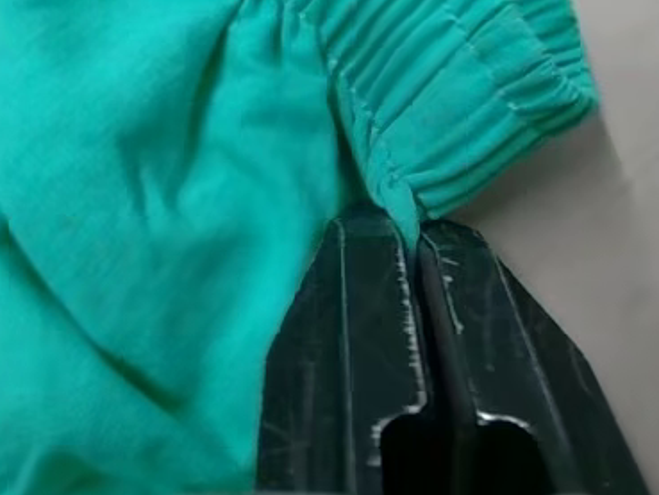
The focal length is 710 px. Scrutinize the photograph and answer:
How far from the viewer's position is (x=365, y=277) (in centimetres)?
7.3

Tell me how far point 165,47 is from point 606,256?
2.53 inches

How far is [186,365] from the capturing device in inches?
3.44

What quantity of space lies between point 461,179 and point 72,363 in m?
0.051

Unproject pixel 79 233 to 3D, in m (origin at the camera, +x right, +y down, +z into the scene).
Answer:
(-0.029, -0.002, 0.084)

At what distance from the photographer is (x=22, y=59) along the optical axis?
88mm

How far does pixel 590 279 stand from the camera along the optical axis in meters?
0.094

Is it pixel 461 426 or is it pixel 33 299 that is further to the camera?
pixel 33 299

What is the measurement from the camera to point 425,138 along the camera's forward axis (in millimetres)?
83

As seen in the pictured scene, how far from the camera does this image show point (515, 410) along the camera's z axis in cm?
6.1

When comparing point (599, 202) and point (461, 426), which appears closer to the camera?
point (461, 426)

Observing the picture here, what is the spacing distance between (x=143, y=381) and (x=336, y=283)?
30 mm

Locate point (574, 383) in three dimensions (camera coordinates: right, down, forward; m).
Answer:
(0.023, 0.012, 0.065)

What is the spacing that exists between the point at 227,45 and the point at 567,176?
49 mm

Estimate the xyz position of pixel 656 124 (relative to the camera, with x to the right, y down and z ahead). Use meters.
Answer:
(0.044, -0.017, 0.092)

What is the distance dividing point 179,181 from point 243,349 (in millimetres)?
23

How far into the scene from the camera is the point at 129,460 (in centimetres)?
8.7

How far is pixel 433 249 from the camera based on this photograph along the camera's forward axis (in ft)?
0.252

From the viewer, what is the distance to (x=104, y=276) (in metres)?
0.084

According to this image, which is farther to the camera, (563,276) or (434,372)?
(563,276)
